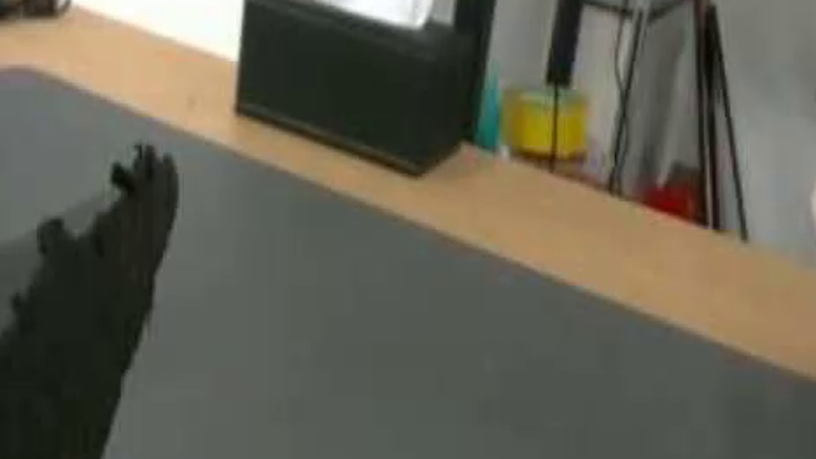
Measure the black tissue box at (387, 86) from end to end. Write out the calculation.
Real span ≈ 23.6 cm
Edge pixels: (240, 42), (472, 112)
Span in pixels = √((472 - 240)² + (112 - 42)²) = 242 px
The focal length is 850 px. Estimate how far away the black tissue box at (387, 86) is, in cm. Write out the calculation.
Depth = focal length × real span / span in pixels = 850 × 23.6 / 242 = 82.9 cm
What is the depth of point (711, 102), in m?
3.046
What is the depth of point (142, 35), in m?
1.022
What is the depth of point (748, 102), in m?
3.062
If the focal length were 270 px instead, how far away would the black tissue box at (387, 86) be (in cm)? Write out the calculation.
Depth = focal length × real span / span in pixels = 270 × 23.6 / 242 = 26.3 cm
